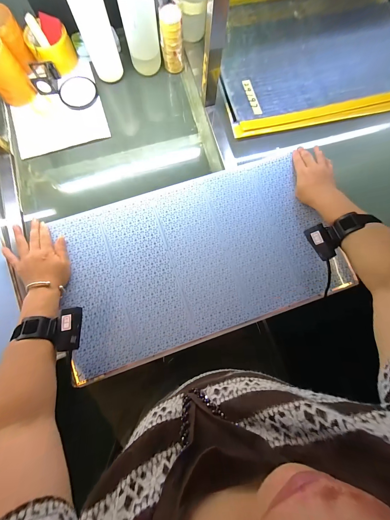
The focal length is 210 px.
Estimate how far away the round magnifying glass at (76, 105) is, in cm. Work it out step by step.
Edges: (57, 94), (98, 94)
Real span ≈ 10.1 cm
Span in the image = 98 − 57 = 41 px
Distance = focal length × real span / span in the image = 210 × 10.1 / 41 = 51.7 cm
